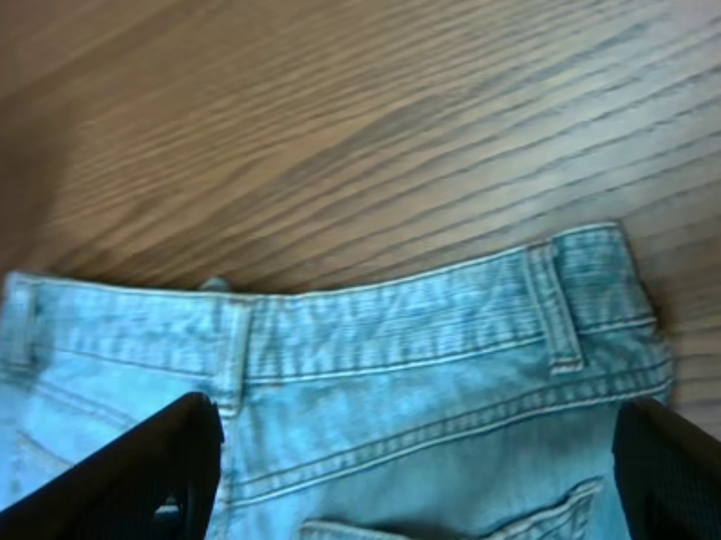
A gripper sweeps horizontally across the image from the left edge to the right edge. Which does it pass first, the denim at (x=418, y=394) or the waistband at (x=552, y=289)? the denim
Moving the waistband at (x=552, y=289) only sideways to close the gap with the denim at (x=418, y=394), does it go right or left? left
